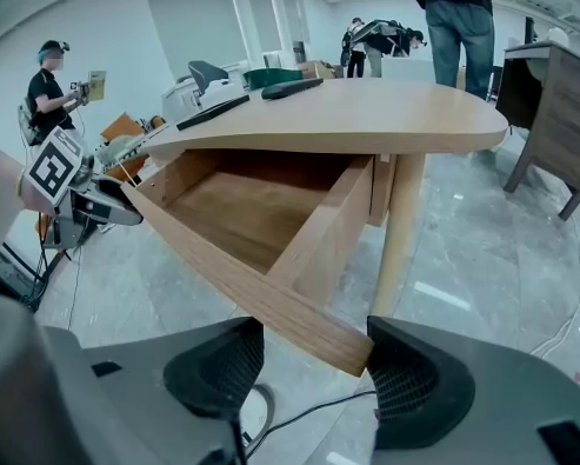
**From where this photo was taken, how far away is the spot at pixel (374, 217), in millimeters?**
Estimated at 193 millimetres.

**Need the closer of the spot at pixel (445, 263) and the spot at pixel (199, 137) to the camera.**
The closer one is the spot at pixel (199, 137).

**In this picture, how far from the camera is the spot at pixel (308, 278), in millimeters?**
99 millimetres.

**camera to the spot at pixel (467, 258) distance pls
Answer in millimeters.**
Somewhere near 404 millimetres.

